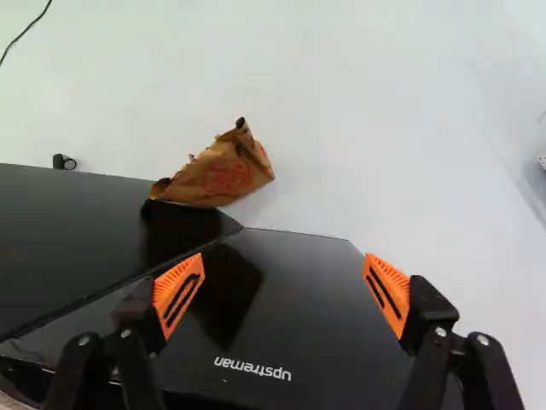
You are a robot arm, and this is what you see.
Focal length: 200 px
Distance of the brown paper bag located at (223,173) from the lens?
(a) 74.8 centimeters
(b) 188.4 centimeters
(c) 118.8 centimeters
(d) 47.2 centimeters
(a)
What's the distance between point (314,326) and the brown paper bag located at (223,173)?
(a) 62.6 centimeters
(b) 34.5 centimeters
(c) 10.5 centimeters
(d) 19.0 centimeters
(a)
Relative to the camera, is point (370,372) farther off than point (195,313)?
(a) No
(b) Yes
(a)
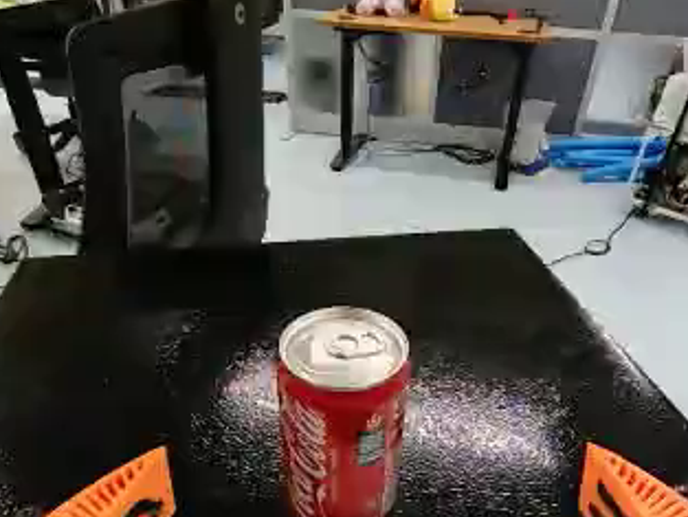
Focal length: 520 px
Distance of point (387,9) from the lens?
(a) 108.7 centimeters
(b) 277.3 centimeters
(c) 173.6 centimeters
(d) 442.9 centimeters
(b)
What's the distance between the small wooden-topped table located at (438,25) and point (451,190)?
(a) 217.9 centimeters
(b) 128.1 centimeters
(c) 75.3 centimeters
(c)
Relative to the camera, is point (535,36) farther off than the red drink can located at (346,423)?
(a) No
(b) Yes
(b)
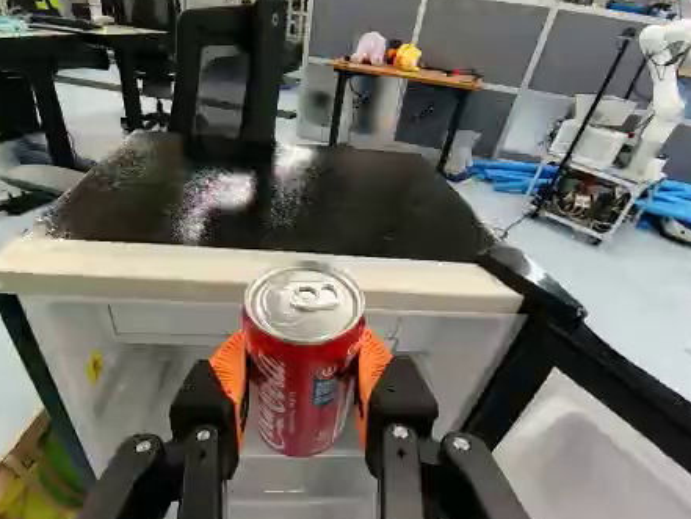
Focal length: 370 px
Distance of the fridge located at (88,264) from the lens?
(a) 57.5 centimeters
(b) 27.0 centimeters
(c) 39.4 centimeters
(b)
What's the distance between point (594,198) and the fridge located at (88,264)?
(a) 285.7 centimeters
(b) 593.0 centimeters
(c) 137.7 centimeters
(d) 1230.6 centimeters
(a)
Relative to the camera, is point (561,71) farther off than the red can located at (298,394)?
(a) Yes
(b) No
(a)
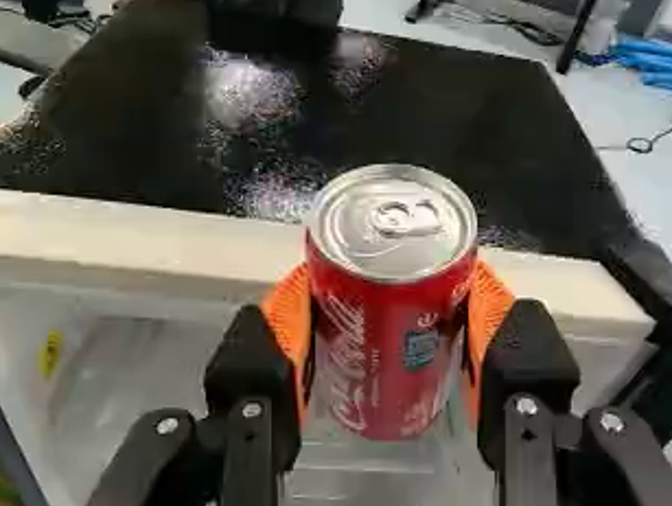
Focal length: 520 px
Distance of point (136,12) from the lens?
(a) 51.8 centimeters
(b) 23.0 centimeters
(c) 34.6 centimeters
(a)
What's the distance between point (561,395) and point (230,301)?
(a) 20.8 centimeters
(b) 44.6 centimeters
(a)
Relative to the camera, is point (230,301) farther off than point (543,167)?
(a) Yes
(b) No
(b)
